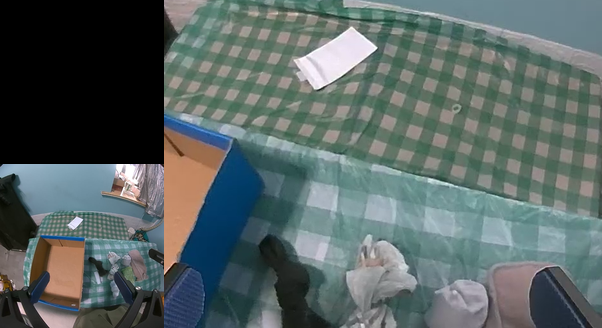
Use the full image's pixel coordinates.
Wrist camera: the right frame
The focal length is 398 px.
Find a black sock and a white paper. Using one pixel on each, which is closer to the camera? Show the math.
Black sock: at (295, 296), depth ≈ 36.8 cm
White paper: at (333, 59), depth ≈ 95.8 cm
Comparison: 36.8 < 95.8
Closer to the camera: black sock
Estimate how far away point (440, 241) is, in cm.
41.8
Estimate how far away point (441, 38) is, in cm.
95.6
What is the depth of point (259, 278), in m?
0.405
